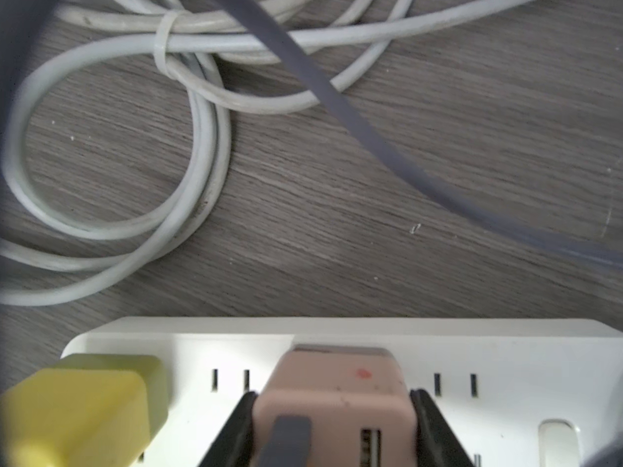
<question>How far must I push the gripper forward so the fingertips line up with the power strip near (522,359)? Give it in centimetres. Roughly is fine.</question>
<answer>2 centimetres.</answer>
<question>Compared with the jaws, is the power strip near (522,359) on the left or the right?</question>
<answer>Right.</answer>
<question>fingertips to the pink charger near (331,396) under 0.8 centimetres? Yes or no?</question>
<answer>No.</answer>
